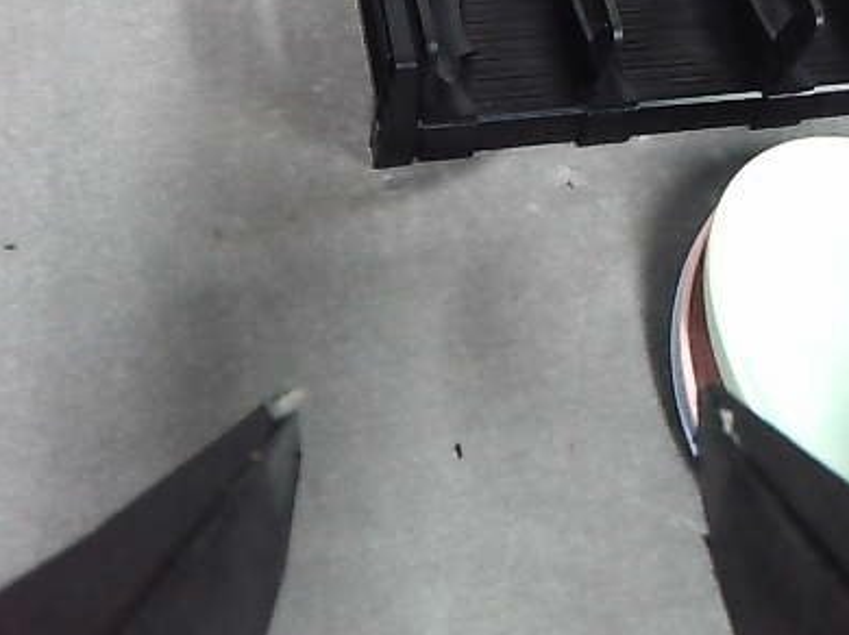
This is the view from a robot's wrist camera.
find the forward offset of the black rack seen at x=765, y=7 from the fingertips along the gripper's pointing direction 329 millimetres
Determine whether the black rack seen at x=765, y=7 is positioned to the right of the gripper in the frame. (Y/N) Y
